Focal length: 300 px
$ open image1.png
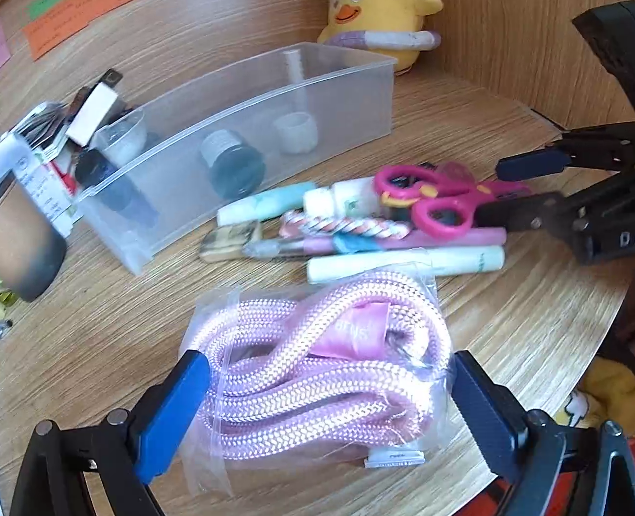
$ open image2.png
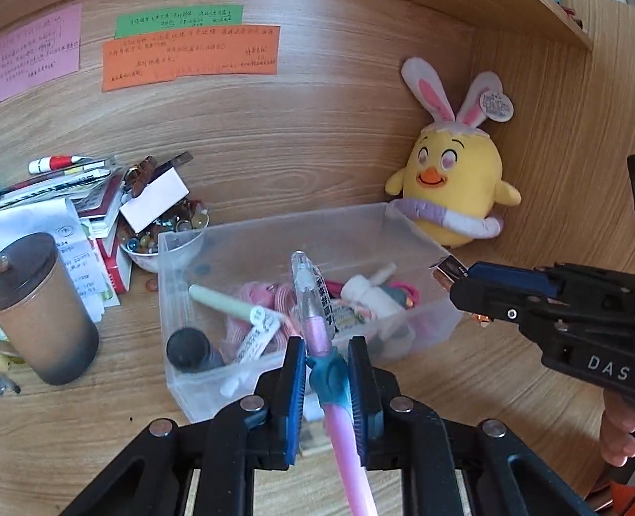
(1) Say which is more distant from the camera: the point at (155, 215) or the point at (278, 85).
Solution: point at (278, 85)
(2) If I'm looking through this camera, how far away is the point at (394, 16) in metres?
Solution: 0.306
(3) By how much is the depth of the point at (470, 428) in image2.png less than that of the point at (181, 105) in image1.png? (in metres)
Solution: 0.203
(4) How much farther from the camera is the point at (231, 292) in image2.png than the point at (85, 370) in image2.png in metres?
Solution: 0.105
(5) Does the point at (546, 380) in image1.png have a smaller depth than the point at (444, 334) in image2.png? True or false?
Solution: True
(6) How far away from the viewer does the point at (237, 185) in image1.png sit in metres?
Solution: 0.211
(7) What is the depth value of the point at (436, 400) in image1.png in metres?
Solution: 0.090
